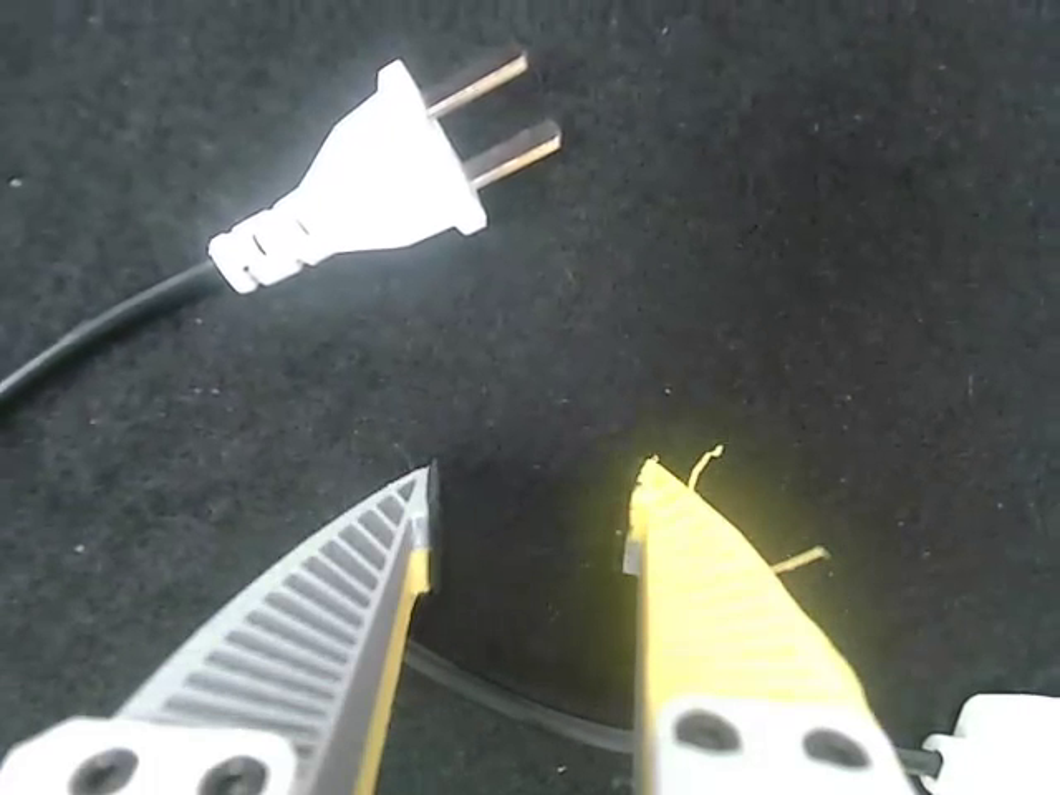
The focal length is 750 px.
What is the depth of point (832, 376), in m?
0.140
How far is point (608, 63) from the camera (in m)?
0.126
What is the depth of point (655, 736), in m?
0.074
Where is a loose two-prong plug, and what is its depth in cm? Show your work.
Pixel: (373, 174)
Endpoints: (333, 126), (440, 232)
Size in pixels = sqrt((440 - 333)**2 + (232 - 126)**2) = 151 px
Real size ~ 2.1 cm
Depth = focal length * real size / size in pixels = 750 * 2.1 / 151 = 10.4 cm
